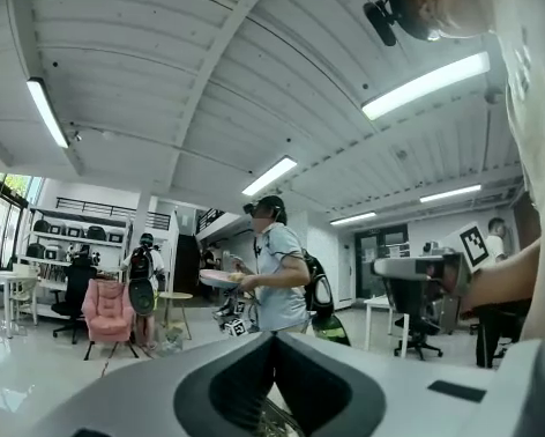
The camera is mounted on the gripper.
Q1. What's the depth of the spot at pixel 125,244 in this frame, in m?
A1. About 2.43 meters from the camera.

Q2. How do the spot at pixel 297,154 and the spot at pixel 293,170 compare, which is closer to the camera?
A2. It's the spot at pixel 297,154.

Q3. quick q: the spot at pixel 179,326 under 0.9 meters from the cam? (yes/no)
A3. no

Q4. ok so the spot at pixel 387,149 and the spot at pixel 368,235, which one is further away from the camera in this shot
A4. It's the spot at pixel 368,235.

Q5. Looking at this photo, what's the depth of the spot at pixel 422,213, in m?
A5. I'd say 4.03 meters.

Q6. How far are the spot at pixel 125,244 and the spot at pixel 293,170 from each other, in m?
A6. 3.19 meters

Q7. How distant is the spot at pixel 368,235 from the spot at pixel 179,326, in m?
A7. That's roughly 5.91 meters.

